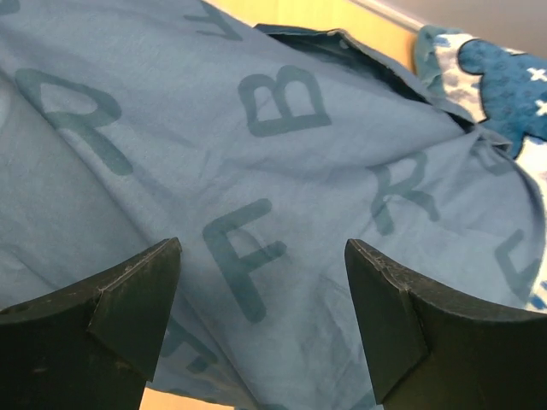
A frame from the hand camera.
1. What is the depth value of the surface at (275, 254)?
18.1 cm.
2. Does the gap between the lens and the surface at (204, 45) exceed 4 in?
Yes.
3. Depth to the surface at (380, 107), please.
23.1 cm.
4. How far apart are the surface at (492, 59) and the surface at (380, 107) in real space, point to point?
40.9 cm.
